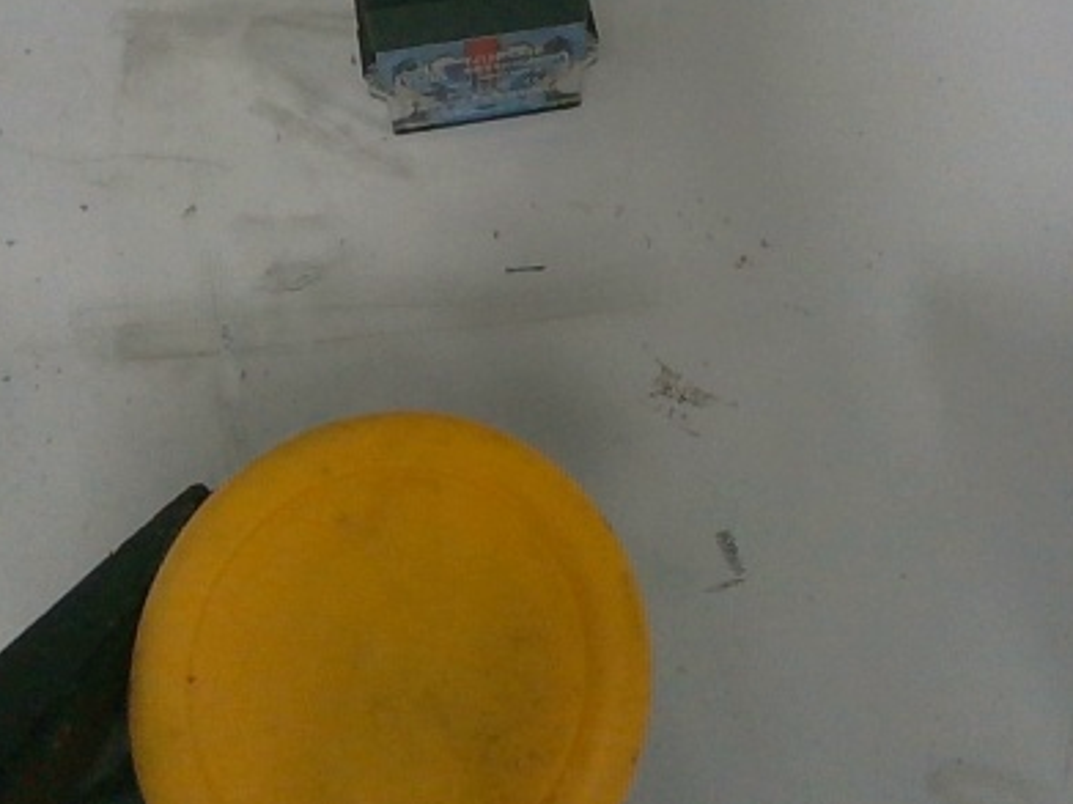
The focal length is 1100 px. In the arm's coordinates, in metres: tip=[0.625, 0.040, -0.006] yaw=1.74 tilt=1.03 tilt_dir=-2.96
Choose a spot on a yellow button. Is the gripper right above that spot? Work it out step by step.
Yellow button: pixel (391, 651)
Spot straight below the gripper: (599, 612)
Offset right in the picture ~ -0.017 m
Offset up in the picture ~ -0.018 m
Picture right, in the arm's axes = (cos(yaw), sin(yaw)) = (cos(1.74), sin(1.74)) = (-0.168, 0.986)
Picture up, in the arm's axes = (-sin(yaw), cos(yaw)) = (-0.986, -0.168)
Move = offset right * picture right + offset up * picture up = -0.017 * (-0.168, 0.986) + (-0.018) * (-0.986, -0.168) = (0.021, -0.014) m
Target = tip + move = (0.625, 0.040) + (0.021, -0.014) = (0.646, 0.026) m
Distance to move = sqrt(0.021**2 + (-0.014)**2) = 0.025 m
Lined up (within 0.02 m)? 0.025 >= 0.02, so no
